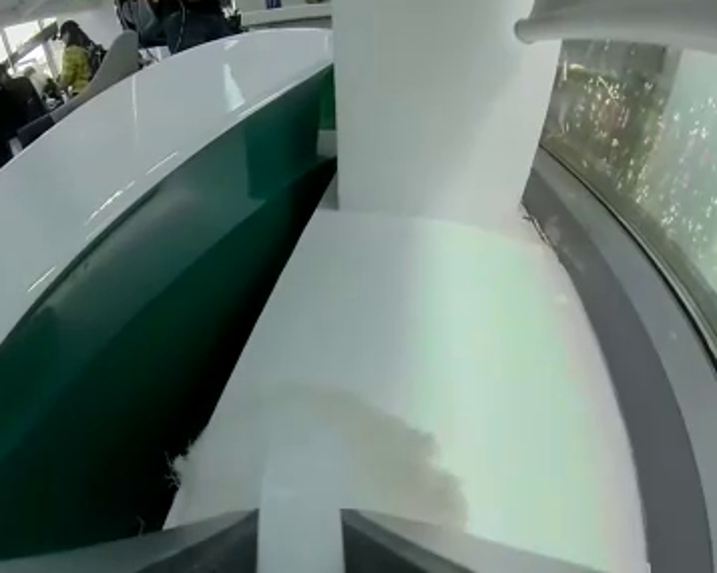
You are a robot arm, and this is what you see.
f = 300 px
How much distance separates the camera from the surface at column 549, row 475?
It's roughly 14.3 cm from the lens.
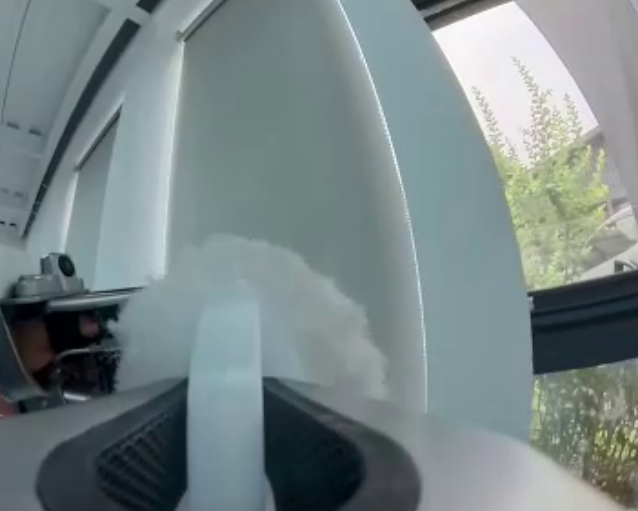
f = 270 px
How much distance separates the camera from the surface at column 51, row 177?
It's roughly 207.0 cm from the lens.
